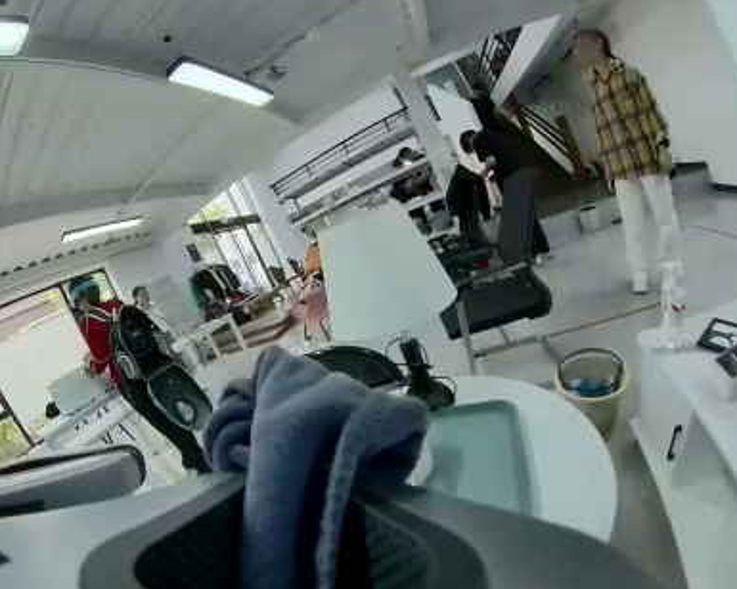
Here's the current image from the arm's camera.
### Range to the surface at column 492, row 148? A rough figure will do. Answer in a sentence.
The depth is 2.7m.

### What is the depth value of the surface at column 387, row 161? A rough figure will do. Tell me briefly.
Maybe 3.6m.

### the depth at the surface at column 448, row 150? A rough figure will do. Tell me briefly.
Around 3.1m.

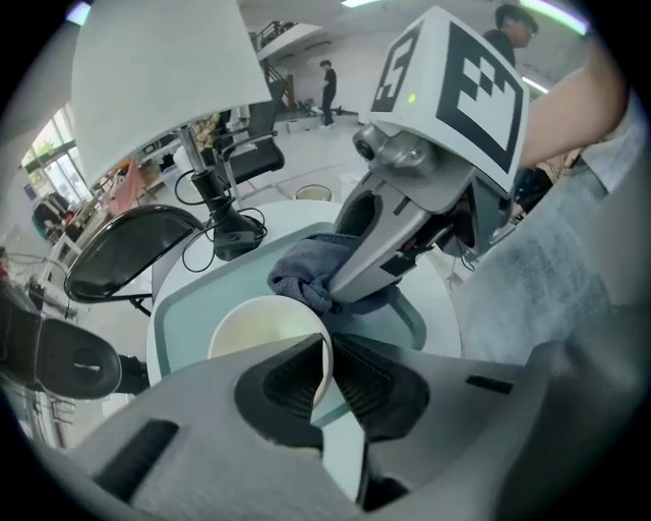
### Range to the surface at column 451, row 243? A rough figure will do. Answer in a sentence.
The depth is 0.1m.

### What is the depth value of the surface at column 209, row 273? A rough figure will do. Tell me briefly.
Maybe 0.2m.

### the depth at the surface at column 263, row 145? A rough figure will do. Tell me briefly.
Around 0.9m.

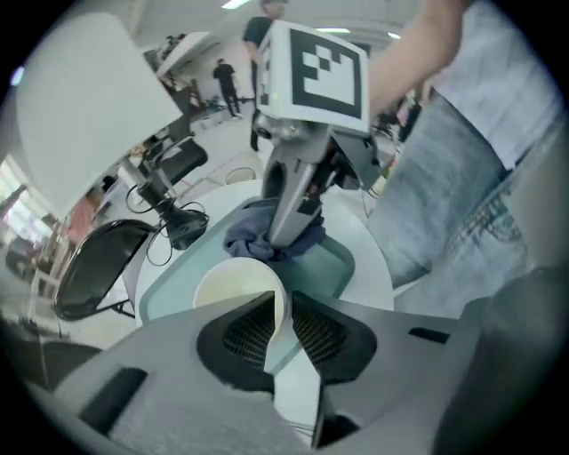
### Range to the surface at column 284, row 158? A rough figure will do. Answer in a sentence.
The depth is 0.1m.

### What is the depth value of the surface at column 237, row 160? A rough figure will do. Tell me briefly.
Maybe 1.7m.

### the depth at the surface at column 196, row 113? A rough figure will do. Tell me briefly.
Around 2.7m.

